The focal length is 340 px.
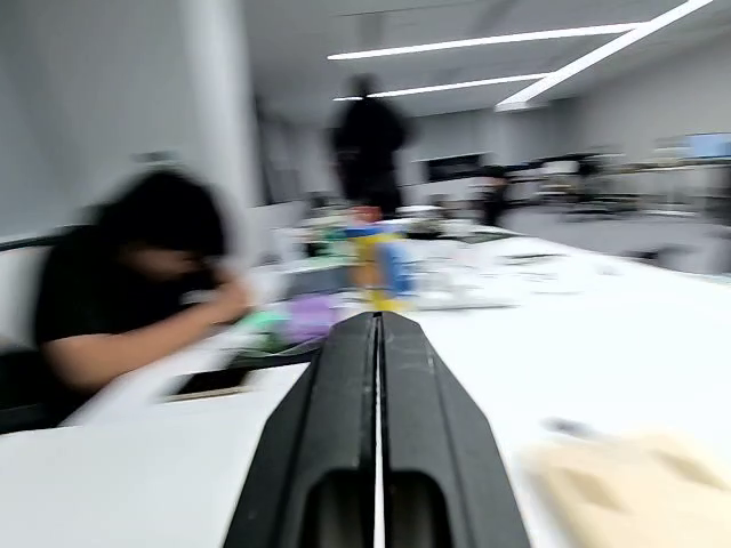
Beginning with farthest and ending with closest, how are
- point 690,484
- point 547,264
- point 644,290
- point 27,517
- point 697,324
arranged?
1. point 547,264
2. point 644,290
3. point 697,324
4. point 27,517
5. point 690,484

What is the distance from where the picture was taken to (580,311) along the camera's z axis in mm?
663

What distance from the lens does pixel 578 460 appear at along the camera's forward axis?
325mm

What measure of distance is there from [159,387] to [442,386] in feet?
2.108

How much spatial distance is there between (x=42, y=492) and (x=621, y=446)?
23.90 inches

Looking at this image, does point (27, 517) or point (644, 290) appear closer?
point (27, 517)

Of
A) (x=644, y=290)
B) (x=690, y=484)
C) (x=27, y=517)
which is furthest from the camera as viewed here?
(x=644, y=290)

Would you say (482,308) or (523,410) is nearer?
(523,410)

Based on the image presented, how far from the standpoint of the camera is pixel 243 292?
80.1cm

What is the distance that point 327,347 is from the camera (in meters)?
0.078

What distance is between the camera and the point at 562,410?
0.396m

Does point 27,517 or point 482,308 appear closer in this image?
point 27,517

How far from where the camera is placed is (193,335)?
71.9 centimetres

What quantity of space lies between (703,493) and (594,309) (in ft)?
1.526

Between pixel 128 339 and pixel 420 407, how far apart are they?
0.755 metres

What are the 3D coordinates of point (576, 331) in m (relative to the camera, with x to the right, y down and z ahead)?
(0.342, 0.057, 0.585)

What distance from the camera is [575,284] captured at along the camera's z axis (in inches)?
31.49

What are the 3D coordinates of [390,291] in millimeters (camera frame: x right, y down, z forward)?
(30, -11, 599)

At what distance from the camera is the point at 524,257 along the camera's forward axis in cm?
111.0

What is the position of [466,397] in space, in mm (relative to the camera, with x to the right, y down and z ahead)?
(17, 18, 64)

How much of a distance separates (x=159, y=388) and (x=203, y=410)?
13.5cm

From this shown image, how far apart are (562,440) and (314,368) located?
36.9 centimetres

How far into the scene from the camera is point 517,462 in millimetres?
332
